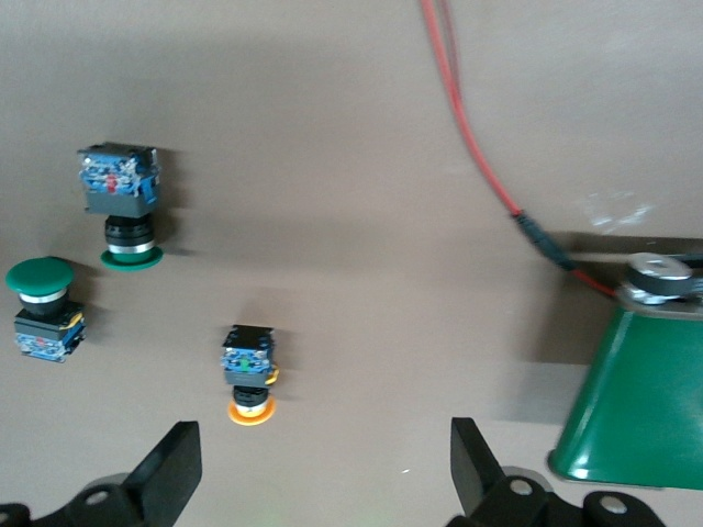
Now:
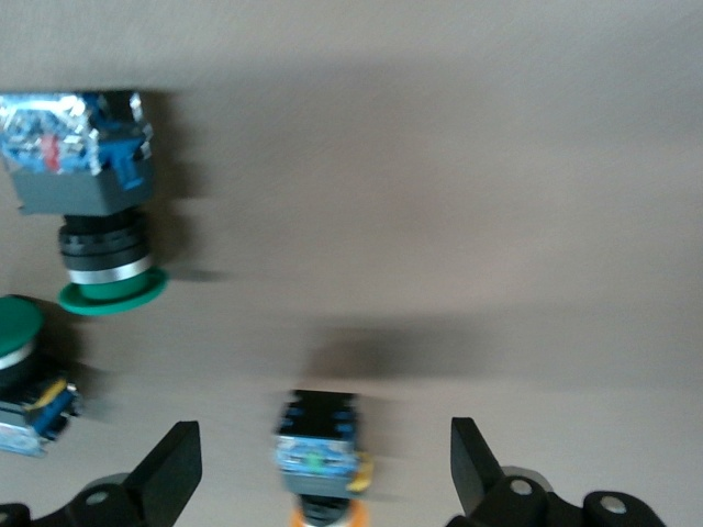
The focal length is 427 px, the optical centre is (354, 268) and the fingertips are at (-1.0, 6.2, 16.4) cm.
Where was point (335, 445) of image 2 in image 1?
[257, 353]
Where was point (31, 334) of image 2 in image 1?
[66, 282]
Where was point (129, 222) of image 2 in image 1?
[145, 220]
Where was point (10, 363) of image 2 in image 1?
[51, 299]
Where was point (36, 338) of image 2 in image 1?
[68, 286]
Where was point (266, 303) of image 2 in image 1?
[221, 270]
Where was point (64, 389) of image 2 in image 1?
[79, 320]
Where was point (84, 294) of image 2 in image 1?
[114, 258]
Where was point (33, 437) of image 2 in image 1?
[59, 348]
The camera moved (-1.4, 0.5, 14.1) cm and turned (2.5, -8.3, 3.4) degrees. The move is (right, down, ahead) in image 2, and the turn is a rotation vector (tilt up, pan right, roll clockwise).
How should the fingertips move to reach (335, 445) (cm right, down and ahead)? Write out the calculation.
Same point in image 1: (257, 353)
Lens distortion: small
With the camera's turn undone = (257, 353) rotated by (-2.5, 8.3, -3.4) degrees = (325, 374)
Disparity in y = 374 − 445 = -71 px
Pixels from centre = 374 − 268 = 106 px
Depth = (focal length × move down − pixels from centre × move ahead) ÷ disparity = (427 × 0.5 − 106 × 14.1) ÷ (-71) = (213.5 − 1494.6) ÷ (-71) = -1281.1 ÷ (-71) = 18.0 cm
Right of the camera = (x − centre x) × depth ÷ focal length = (335 − 354) × 18.0 ÷ 427 = -0.8 cm
Down from the camera = (y − centre y) × depth ÷ focal length = (445 − 268) × 18.0 ÷ 427 = 7.5 cm
Offset = (right, down, depth) − fingertips = (-0.8, 7.5, 18.0) − (-1.0, 6.2, 16.4) = (0.2, 1.3, 1.6) cm
Between the fingers? maybe
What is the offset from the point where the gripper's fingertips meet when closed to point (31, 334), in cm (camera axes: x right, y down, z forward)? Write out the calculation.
Same point in image 1: (66, 282)
Lens distortion: small
With the camera's turn undone = (66, 282) rotated by (-2.5, 8.3, -3.4) degrees = (149, 313)
Disparity in x = 149 − 31 = 118 px
Pixels from centre = 149 − 354 = -205 px
Depth = (focal length × move right − pixels from centre × move ahead) ÷ disparity = (427 × (-1.4) − (-205) × 14.1) ÷ 118 = (-597.8 − (-2890.5)) ÷ 118 = 2292.7 ÷ 118 = 19.4 cm
Right of the camera ≈ -14.9 cm
Down from the camera ≈ 3.0 cm
Offset = (right, down, depth) − fingertips = (-14.9, 3.0, 19.4) − (-1.0, 6.2, 16.4) = (-13.9, -3.2, 3.0) cm
Between the fingers? no
